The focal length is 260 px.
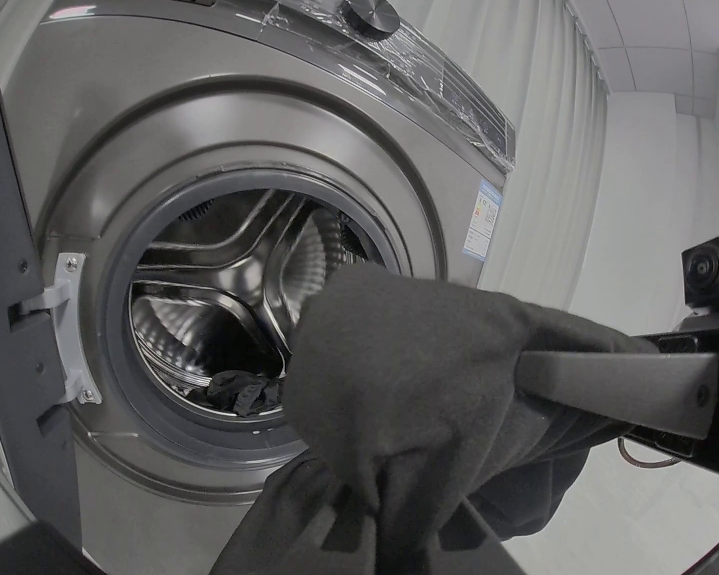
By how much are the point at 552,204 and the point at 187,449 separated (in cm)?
183.7

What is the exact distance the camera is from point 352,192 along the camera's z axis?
0.25m

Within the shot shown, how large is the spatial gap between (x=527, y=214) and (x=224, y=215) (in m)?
1.30

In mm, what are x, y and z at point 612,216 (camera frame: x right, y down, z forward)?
(2276, -733, 1700)

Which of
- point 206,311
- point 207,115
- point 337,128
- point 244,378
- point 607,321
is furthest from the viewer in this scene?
point 607,321

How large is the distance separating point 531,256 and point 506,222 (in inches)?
14.85

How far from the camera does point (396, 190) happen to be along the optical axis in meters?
0.28

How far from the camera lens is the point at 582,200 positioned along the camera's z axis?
5.192 feet

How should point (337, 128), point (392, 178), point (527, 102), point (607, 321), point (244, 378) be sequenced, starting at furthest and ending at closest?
1. point (607, 321)
2. point (527, 102)
3. point (244, 378)
4. point (392, 178)
5. point (337, 128)

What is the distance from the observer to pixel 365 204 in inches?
10.15

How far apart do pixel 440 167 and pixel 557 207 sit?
5.169ft

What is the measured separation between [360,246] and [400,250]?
0.159 feet

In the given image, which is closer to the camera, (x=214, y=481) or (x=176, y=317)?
(x=214, y=481)

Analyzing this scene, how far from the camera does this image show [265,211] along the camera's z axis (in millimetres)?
484

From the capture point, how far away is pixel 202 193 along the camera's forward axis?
0.604 feet

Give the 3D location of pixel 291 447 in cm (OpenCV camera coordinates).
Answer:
(-9.3, 20.2, 29.4)

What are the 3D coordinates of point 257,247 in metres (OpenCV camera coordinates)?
(-0.193, -0.078, 0.480)

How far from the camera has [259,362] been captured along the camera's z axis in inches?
22.10

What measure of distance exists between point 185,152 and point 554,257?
192.2cm

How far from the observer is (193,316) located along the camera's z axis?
470 millimetres

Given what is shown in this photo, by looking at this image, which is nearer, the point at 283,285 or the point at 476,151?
the point at 476,151

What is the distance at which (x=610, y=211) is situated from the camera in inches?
67.58

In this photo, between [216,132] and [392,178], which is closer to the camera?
[216,132]
